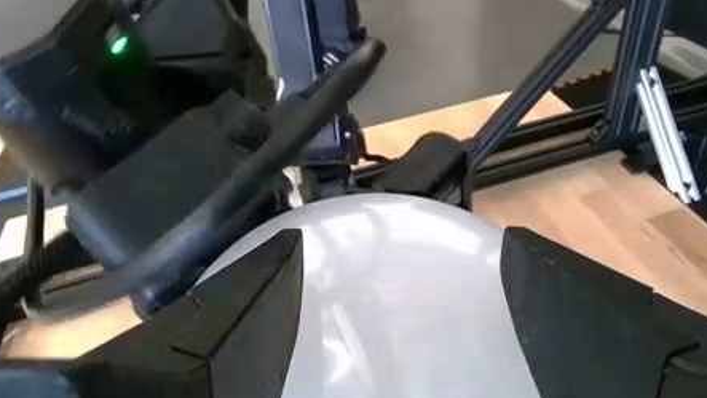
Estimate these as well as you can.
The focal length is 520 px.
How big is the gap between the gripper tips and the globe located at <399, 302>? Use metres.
It measures 0.014 metres.
